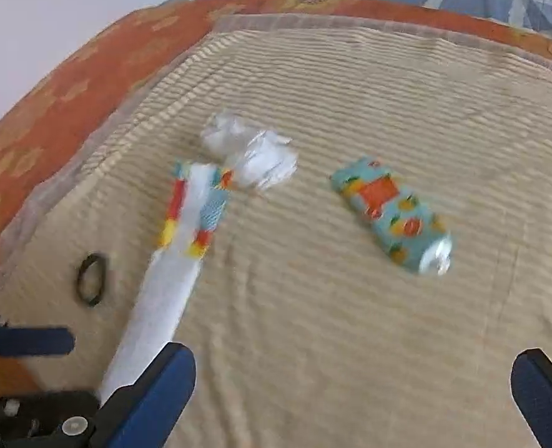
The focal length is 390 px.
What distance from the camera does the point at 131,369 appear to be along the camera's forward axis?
21.7 cm

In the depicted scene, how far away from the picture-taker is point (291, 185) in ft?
0.93

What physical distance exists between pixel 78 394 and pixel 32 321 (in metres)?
0.17

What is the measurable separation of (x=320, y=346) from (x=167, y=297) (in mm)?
103

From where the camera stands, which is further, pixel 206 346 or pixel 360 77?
pixel 360 77

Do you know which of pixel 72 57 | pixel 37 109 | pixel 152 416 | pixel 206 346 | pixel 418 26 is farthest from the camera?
pixel 72 57

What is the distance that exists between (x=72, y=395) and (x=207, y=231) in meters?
0.14

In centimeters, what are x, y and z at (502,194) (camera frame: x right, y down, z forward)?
(15.7, -2.2, 23.4)

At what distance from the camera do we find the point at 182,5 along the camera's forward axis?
0.74 m

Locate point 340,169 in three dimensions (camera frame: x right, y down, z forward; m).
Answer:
(0.047, -0.041, 0.283)

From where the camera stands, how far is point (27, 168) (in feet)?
1.53

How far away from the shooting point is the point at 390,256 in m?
0.23

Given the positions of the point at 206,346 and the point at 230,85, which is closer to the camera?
the point at 206,346

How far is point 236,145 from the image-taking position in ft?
0.94

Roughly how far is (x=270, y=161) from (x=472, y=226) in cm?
14.2

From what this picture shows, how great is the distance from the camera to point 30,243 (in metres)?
0.32

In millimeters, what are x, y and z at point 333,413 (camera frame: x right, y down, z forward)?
(27, 100, 183)

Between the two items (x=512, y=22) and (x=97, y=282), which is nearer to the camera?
(x=97, y=282)

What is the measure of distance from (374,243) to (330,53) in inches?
10.02

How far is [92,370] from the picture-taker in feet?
0.78

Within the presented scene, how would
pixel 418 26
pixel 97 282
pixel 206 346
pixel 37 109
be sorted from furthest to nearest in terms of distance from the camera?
1. pixel 37 109
2. pixel 418 26
3. pixel 97 282
4. pixel 206 346

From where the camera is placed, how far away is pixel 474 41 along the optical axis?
1.164ft

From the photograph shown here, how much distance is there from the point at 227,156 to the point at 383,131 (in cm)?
12.7
